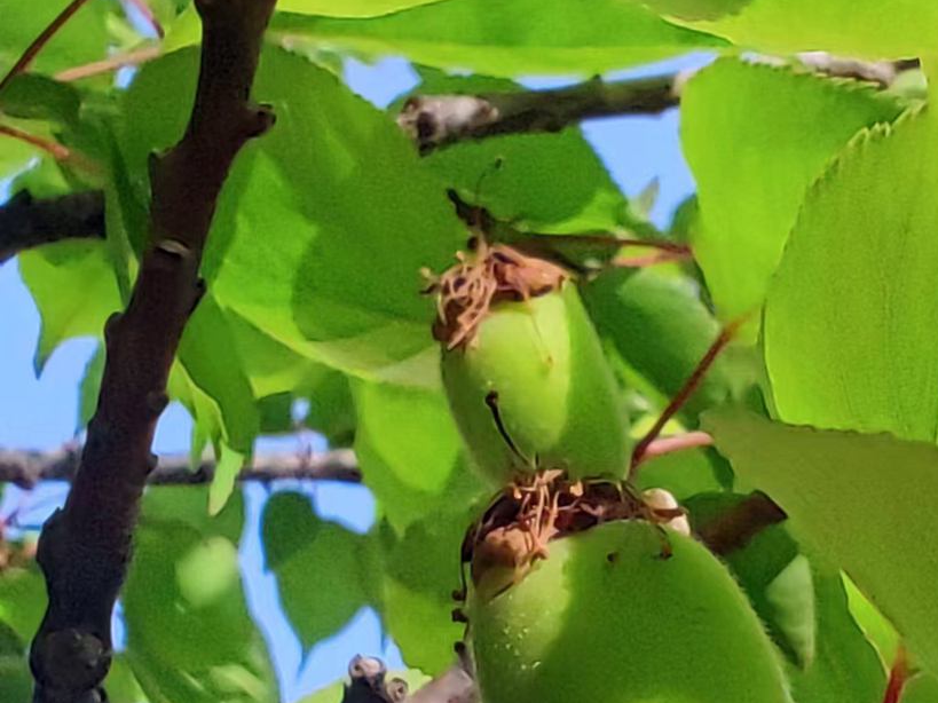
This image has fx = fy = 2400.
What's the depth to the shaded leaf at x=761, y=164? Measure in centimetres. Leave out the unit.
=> 18.0
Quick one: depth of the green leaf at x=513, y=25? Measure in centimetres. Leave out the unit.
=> 18.4
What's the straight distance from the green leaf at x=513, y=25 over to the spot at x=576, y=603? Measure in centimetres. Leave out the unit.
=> 5.7
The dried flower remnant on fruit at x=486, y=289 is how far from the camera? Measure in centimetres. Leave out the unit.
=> 16.7
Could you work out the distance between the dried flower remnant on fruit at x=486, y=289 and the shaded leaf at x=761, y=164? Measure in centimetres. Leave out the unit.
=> 2.6
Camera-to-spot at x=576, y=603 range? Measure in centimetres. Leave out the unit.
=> 14.7
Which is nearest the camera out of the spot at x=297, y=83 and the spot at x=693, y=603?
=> spot at x=693, y=603
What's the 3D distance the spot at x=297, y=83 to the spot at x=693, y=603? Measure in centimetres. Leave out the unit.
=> 5.8
